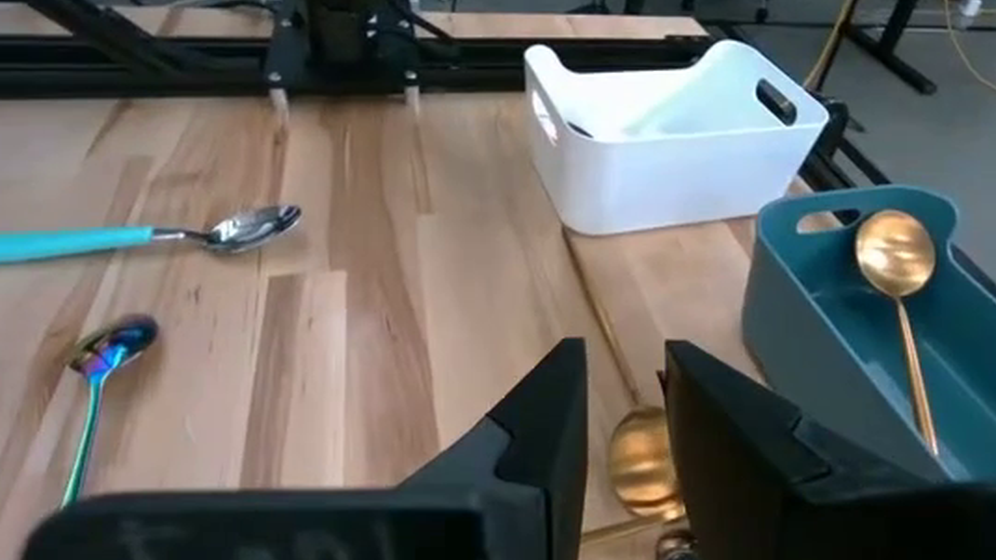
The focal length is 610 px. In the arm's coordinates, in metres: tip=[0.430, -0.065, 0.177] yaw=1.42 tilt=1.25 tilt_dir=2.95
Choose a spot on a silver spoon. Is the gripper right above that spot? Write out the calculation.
Silver spoon: pixel (252, 227)
Spot straight below the gripper: below the image
Gap right in the image ≈ -0.194 m
Gap up in the image ≈ 0.227 m
Image right, in the arm's axes = (cos(yaw), sin(yaw)) = (cos(1.42), sin(1.42)) = (0.150, 0.989)
Image up, in the arm's axes = (-sin(yaw), cos(yaw)) = (-0.989, 0.150)
Move = gap right × image right + gap up × image up = -0.194 × (0.150, 0.989) + 0.227 × (-0.989, 0.150) = (-0.254, -0.158) m
New position = tip + move = (0.430, -0.065) + (-0.254, -0.158) = (0.176, -0.223) m
Length of the move = √((-0.254)² + (-0.158)²) = 0.299 m
Lined up (within 0.02 m)? 0.299 ≥ 0.02, so no
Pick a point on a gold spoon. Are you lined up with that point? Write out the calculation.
Gold spoon: pixel (892, 244)
Spot straight below the gripper: below the image
Gap right in the image ≈ 0.190 m
Gap up in the image ≈ 0.205 m
Image right, in the arm's axes = (cos(yaw), sin(yaw)) = (cos(1.42), sin(1.42)) = (0.150, 0.989)
Image up, in the arm's axes = (-sin(yaw), cos(yaw)) = (-0.989, 0.150)
Move = gap right × image right + gap up × image up = 0.190 × (0.150, 0.989) + 0.205 × (-0.989, 0.150) = (-0.174, 0.219) m
New position = tip + move = (0.430, -0.065) + (-0.174, 0.219) = (0.256, 0.154) m
Length of the move = √((-0.174)² + 0.219²) = 0.280 m
Lined up (within 0.02 m)? 0.280 ≥ 0.02, so no
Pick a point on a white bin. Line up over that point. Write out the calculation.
White bin: pixel (665, 147)
Spot straight below the gripper: below the image
Gap right in the image ≈ 0.057 m
Gap up in the image ≈ 0.263 m
Image right, in the arm's axes = (cos(yaw), sin(yaw)) = (cos(1.42), sin(1.42)) = (0.150, 0.989)
Image up, in the arm's axes = (-sin(yaw), cos(yaw)) = (-0.989, 0.150)
Move = gap right × image right + gap up × image up = 0.057 × (0.150, 0.989) + 0.263 × (-0.989, 0.150) = (-0.252, 0.096) m
New position = tip + move = (0.430, -0.065) + (-0.252, 0.096) = (0.178, 0.031) m
Length of the move = √((-0.252)² + 0.096²) = 0.270 m
Lined up to begin with (within 0.02 m)? 0.270 ≥ 0.02, so no
